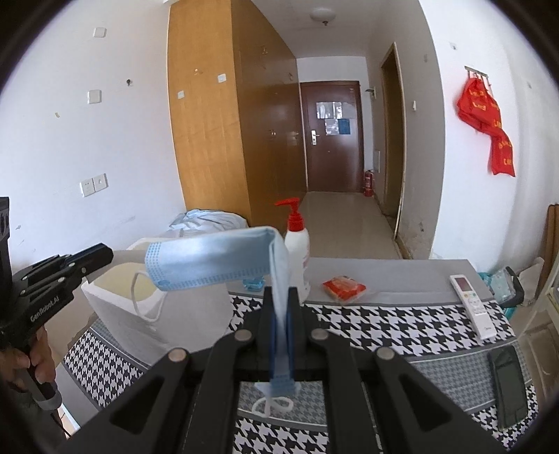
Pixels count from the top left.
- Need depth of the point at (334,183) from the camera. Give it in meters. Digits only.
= 3.69
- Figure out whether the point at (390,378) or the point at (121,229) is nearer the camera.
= point at (390,378)
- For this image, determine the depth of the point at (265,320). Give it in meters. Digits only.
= 0.09
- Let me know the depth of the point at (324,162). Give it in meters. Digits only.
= 3.56
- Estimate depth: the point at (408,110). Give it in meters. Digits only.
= 1.33
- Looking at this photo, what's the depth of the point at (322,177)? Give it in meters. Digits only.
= 3.69
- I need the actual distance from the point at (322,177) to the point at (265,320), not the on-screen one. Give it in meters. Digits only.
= 3.85
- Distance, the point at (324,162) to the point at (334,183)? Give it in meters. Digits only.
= 0.42
